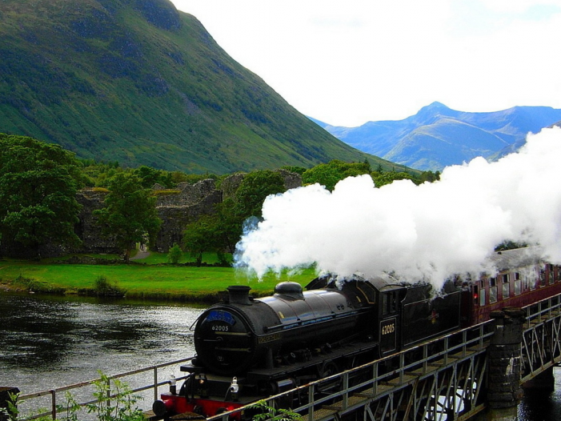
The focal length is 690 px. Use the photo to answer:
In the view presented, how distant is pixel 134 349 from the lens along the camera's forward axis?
39.8 m

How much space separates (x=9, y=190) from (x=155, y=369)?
59.9 m

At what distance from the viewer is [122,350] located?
39.5 meters

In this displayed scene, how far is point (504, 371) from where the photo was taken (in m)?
25.3

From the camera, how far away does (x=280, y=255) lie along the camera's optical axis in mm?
21644

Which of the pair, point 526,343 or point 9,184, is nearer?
point 526,343

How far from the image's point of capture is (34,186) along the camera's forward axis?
74138 millimetres

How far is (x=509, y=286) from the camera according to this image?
30.3 metres

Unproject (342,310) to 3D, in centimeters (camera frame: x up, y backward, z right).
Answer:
(-282, -1941, 172)

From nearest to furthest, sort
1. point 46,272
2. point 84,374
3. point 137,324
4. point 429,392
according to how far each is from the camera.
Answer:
point 429,392 → point 84,374 → point 137,324 → point 46,272

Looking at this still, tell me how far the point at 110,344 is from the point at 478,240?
24.0m

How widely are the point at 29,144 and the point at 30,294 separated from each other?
2374 centimetres

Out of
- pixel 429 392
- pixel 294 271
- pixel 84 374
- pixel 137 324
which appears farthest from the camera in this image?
pixel 294 271

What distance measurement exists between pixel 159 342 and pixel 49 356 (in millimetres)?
6897

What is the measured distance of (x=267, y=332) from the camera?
16.4 meters

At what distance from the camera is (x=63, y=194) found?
73.8 m

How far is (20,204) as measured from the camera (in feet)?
235

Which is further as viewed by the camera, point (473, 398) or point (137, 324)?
point (137, 324)

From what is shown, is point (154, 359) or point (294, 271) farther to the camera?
point (294, 271)

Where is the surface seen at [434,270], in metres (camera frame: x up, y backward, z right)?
(-2.07, -23.81, 5.22)

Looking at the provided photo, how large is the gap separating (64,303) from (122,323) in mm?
11074

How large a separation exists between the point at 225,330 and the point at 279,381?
5.88 feet

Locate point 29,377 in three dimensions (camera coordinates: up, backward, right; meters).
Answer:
(-8.19, -33.01, -12.34)
